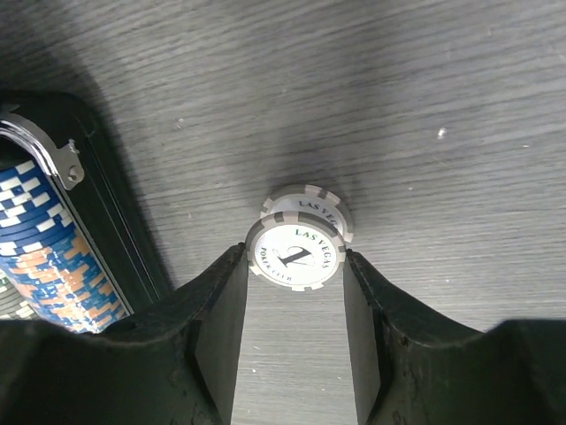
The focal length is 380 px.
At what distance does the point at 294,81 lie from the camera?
124 mm

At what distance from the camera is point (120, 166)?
0.169 m

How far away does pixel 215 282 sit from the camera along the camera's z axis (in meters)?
0.105

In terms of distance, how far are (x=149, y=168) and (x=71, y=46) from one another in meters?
0.052

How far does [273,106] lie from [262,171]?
0.028m

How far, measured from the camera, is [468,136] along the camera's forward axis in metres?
0.121

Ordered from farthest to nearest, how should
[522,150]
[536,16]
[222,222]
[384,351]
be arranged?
[222,222]
[522,150]
[536,16]
[384,351]

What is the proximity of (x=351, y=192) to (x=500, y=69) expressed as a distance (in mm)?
64

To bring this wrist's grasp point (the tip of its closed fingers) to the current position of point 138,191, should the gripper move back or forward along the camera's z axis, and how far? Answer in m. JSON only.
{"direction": "forward", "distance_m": 0.028}

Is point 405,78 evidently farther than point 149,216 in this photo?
No

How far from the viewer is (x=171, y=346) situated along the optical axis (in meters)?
0.059

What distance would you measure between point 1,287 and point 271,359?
0.154 m

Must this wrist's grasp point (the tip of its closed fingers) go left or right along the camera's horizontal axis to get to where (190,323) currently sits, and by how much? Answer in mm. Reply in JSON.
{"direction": "left", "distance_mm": 23}

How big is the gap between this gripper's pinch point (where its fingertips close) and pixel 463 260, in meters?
0.071

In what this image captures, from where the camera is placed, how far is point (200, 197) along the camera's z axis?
17.0 centimetres

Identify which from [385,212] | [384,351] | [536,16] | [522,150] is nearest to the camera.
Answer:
[384,351]

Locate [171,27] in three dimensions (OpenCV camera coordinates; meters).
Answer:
(-0.035, -0.059, 0.123)

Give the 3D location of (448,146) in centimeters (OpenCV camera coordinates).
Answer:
(5.5, -2.2, 12.5)

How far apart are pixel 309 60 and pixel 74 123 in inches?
3.30

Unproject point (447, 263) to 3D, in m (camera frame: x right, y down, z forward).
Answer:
(0.070, 0.022, 0.158)

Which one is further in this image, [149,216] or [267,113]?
[149,216]

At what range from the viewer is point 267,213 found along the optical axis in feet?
0.510

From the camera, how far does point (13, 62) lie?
148mm

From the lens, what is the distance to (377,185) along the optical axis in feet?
0.466

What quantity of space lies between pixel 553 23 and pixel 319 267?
0.102 meters

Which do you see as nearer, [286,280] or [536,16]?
[536,16]

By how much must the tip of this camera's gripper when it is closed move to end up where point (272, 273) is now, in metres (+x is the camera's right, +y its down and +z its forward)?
(-0.009, 0.006, 0.000)
